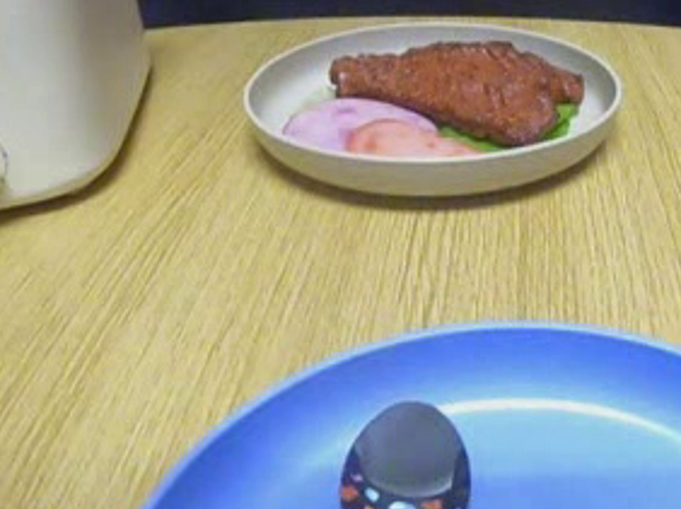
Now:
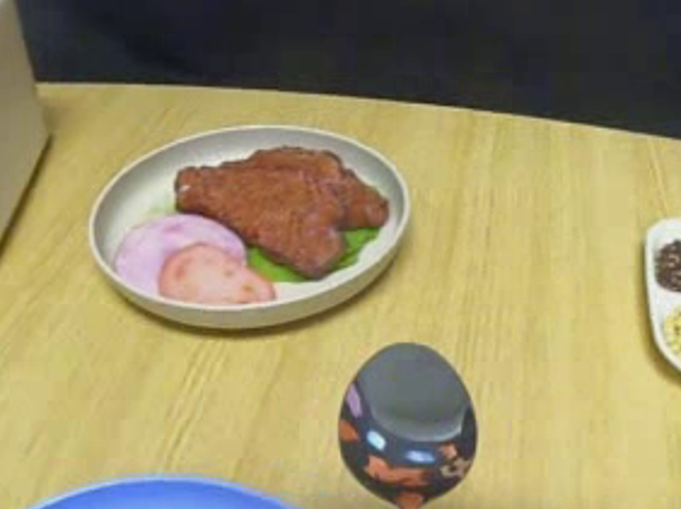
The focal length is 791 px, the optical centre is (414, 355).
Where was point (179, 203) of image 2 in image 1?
[342, 91]
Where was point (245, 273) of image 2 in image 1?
[448, 145]
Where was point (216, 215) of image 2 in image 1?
[391, 97]
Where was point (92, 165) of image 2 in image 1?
[212, 82]
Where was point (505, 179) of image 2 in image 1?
[677, 71]
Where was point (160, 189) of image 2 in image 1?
[313, 81]
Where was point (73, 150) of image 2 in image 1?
[181, 78]
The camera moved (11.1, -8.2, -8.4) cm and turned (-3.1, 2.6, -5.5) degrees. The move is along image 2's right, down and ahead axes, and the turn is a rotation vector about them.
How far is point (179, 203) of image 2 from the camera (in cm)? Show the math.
Same point in image 1: (342, 91)
Lens distortion: too large to triangulate
Depth by eye ≈ 49.4 cm
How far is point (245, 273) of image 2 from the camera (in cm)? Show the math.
Same point in image 1: (448, 145)
Lens distortion: too large to triangulate
Depth by eye ≈ 45.4 cm
